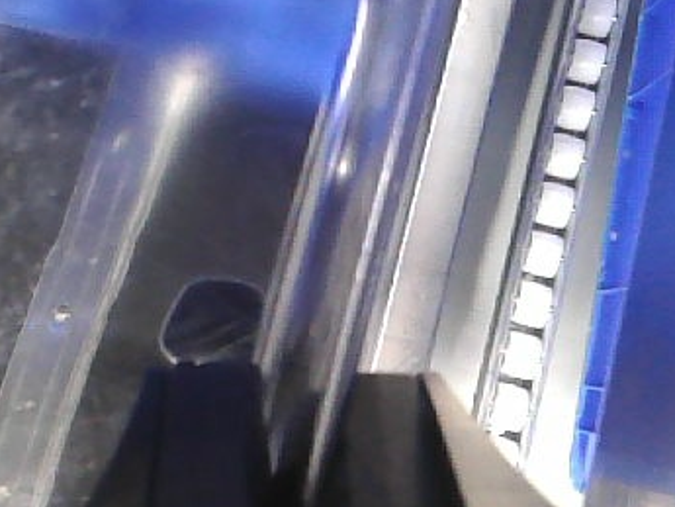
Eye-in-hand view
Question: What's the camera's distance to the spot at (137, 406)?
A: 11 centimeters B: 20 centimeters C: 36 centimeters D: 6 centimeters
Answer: A

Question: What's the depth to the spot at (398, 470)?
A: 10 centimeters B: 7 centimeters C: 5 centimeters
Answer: A

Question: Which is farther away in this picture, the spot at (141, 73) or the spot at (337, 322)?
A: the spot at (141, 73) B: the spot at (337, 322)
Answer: A

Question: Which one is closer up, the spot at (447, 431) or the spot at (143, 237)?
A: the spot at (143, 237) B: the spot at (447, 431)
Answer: B

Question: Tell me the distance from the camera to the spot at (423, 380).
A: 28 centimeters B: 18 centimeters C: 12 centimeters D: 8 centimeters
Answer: C

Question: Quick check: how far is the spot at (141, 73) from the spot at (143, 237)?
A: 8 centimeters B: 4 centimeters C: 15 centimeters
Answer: B

